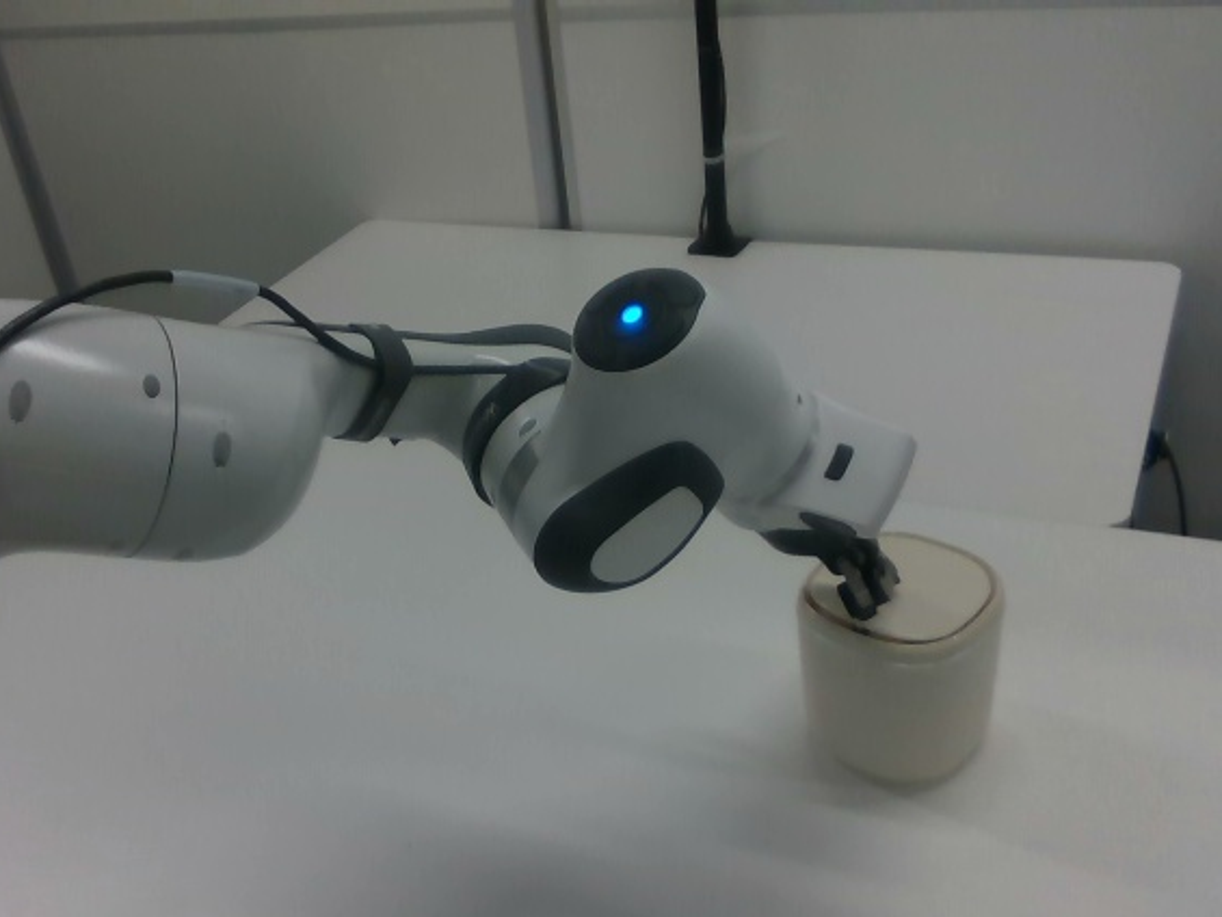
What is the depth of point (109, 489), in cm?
53.7
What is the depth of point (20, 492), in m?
0.52
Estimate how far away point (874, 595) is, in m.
0.83
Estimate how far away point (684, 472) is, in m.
0.69
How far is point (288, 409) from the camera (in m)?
0.58
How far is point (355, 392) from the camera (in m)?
0.70
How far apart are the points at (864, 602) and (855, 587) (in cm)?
1.1
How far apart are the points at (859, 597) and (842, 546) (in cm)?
4.1
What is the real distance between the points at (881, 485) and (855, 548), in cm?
11.1
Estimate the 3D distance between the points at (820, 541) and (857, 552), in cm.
3.8
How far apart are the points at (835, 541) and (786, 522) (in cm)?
6.6
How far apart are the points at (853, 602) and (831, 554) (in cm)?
3.9
